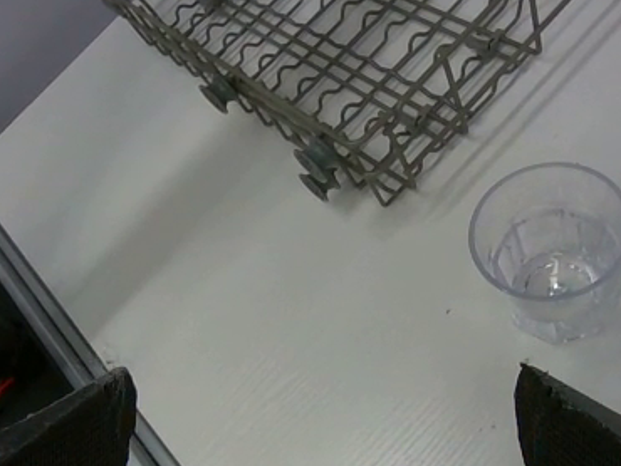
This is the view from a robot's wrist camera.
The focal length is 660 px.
Query: Let me know the depth of the point at (576, 88). Tell me briefly.
Result: Roughly 0.480m from the viewpoint.
Query: What is the distance between the camera and the point at (423, 138)? Answer in a sentence.
Result: I'd say 0.511m.
Query: Which is the far one, the point at (563, 128) or the point at (24, 205)? Tell me briefly.
Result: Looks like the point at (24, 205).
Query: Can you tell if the point at (425, 327) is closer to the camera than the point at (163, 111)? Write 1 for yes and 0 for no.
Result: 1
Query: The point at (432, 386) — depth? Tell me briefly.
Result: Roughly 0.412m.
Query: How much is the distance from the point at (24, 205) to the point at (563, 128)? Tell me briefly.
Result: Close to 0.509m.
